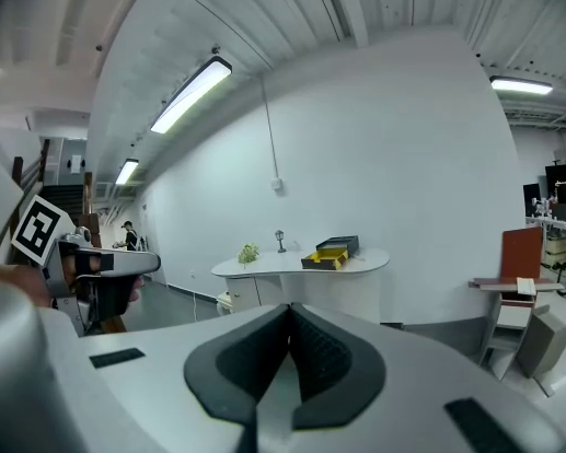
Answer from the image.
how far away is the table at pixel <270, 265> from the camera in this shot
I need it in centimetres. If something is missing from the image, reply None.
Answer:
103.3
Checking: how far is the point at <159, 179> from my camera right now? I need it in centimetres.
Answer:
275.4
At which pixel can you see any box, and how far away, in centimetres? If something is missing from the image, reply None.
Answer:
<332, 253>, 93.8cm
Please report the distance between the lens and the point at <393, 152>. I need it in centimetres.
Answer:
93.8
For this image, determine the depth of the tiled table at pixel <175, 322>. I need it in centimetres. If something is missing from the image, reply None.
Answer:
None
